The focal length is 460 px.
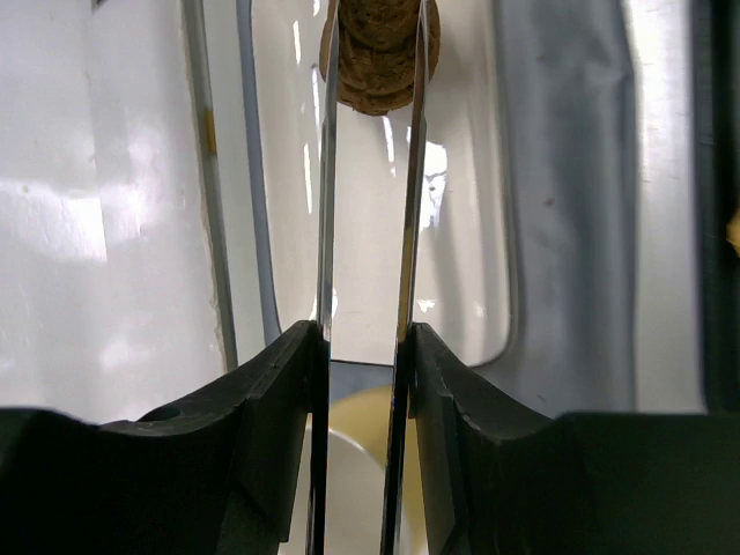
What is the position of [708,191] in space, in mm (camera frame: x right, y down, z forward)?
(141, -36, 193)

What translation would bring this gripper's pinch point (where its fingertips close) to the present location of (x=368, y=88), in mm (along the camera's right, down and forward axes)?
(1, -101, 50)

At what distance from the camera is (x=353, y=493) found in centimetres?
24.3

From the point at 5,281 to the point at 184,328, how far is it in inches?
13.57

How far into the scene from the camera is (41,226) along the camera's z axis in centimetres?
50.2

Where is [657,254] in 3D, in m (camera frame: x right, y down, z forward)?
(0.131, -0.009, 0.213)

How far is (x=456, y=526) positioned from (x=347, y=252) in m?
0.23

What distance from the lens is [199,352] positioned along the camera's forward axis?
1.236 feet

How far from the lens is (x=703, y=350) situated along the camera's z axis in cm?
20.4

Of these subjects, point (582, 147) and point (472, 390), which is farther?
point (582, 147)

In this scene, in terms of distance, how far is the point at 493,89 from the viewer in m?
0.22

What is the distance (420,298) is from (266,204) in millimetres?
120

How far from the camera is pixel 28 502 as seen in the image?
35 mm

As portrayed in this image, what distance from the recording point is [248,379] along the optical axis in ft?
0.31

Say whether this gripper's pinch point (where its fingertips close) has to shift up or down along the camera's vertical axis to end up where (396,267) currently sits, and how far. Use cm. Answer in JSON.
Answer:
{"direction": "up", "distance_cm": 2.3}

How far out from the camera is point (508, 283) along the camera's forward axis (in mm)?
224

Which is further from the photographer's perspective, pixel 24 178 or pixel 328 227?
pixel 24 178

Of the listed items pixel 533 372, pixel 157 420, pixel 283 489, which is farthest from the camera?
pixel 533 372

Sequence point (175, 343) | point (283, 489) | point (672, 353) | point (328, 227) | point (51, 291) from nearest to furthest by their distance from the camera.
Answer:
1. point (283, 489)
2. point (672, 353)
3. point (328, 227)
4. point (175, 343)
5. point (51, 291)

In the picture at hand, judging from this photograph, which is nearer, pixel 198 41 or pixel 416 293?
pixel 416 293

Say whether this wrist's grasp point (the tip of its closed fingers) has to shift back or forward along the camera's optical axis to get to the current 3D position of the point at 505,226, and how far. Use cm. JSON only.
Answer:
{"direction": "forward", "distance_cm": 7.7}

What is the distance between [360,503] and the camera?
240mm

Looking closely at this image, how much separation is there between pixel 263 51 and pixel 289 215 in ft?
0.35

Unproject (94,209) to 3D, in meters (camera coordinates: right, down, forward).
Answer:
(-0.282, -0.063, 0.443)

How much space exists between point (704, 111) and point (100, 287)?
1.639ft

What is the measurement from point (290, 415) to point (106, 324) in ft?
1.38

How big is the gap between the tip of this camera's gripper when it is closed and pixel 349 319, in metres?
0.13
